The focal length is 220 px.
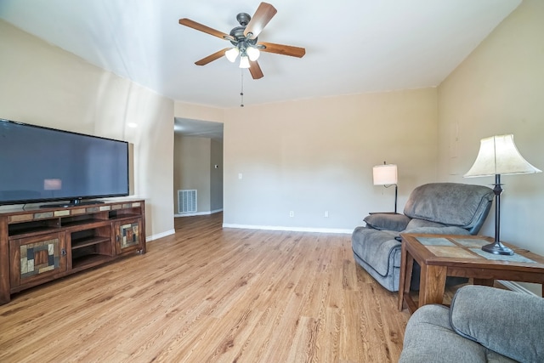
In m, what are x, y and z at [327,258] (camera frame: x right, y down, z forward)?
(0.73, 1.01, 2.89)

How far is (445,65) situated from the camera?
2.93 m

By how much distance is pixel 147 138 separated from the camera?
11.8 feet

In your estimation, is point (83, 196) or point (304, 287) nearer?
point (304, 287)

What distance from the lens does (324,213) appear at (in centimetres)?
418

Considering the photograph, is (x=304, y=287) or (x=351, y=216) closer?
(x=304, y=287)

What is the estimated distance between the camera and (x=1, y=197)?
74.9 inches

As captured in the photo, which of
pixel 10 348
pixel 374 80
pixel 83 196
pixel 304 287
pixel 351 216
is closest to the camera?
pixel 10 348

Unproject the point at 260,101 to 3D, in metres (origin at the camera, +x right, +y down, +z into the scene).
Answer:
(-0.23, -1.58, 4.33)

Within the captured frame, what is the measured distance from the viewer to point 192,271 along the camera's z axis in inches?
97.4

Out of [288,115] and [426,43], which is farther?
[288,115]

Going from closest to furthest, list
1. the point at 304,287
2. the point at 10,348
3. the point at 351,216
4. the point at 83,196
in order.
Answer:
the point at 10,348 < the point at 304,287 < the point at 83,196 < the point at 351,216

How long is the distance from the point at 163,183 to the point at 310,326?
3.38m

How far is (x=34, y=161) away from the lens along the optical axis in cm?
210

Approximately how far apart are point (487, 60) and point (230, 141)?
13.0ft

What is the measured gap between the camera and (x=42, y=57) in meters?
2.33

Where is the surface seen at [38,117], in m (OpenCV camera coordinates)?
(-2.45, -0.67, 2.30)

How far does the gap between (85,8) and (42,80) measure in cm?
103

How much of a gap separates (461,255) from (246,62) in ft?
7.51

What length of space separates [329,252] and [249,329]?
6.00 ft

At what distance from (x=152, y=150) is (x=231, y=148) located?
1523mm

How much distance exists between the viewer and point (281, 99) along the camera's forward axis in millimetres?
4254

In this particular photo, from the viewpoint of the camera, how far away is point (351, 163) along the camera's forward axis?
4.02 metres
